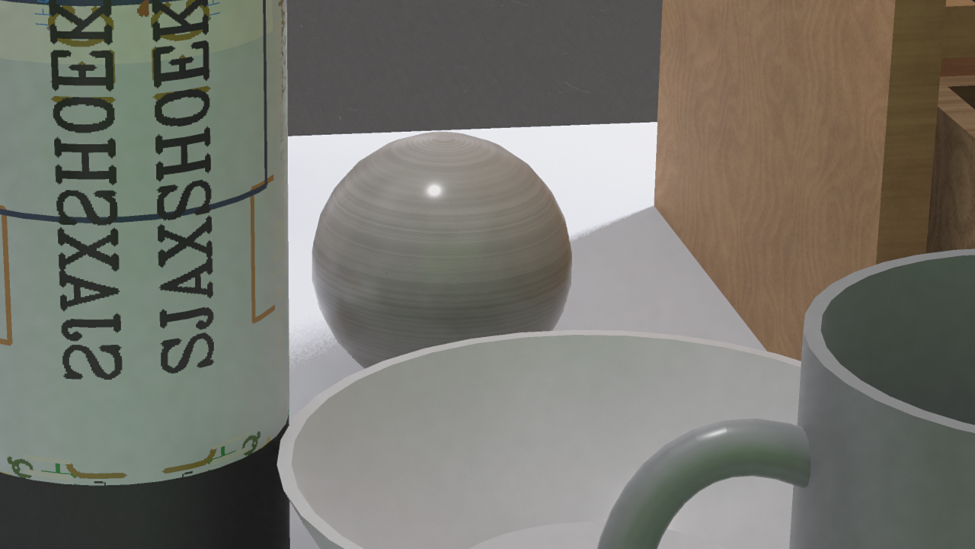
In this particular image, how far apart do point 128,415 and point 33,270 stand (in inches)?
1.42

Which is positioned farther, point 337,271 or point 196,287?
point 337,271

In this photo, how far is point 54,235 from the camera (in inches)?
22.06

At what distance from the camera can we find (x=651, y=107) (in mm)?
3248

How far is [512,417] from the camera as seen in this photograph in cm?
65.8

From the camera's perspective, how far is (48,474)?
0.580 metres

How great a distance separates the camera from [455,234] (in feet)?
2.258

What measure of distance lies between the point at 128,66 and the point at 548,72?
2828 mm

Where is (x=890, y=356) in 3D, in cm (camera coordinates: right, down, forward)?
(7.5, 1.5, 52.5)

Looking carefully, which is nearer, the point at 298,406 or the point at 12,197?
the point at 12,197

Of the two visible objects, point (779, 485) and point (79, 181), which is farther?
point (779, 485)

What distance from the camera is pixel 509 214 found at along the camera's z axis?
0.695 meters

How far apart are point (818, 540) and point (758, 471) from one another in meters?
0.016

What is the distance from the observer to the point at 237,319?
1.906ft

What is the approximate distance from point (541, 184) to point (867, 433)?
257mm

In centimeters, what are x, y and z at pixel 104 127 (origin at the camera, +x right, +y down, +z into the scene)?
(-7.5, -2.9, 55.2)

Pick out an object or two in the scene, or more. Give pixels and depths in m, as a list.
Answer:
- ball [439,248]: 0.688 m

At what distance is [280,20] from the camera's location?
57.6cm
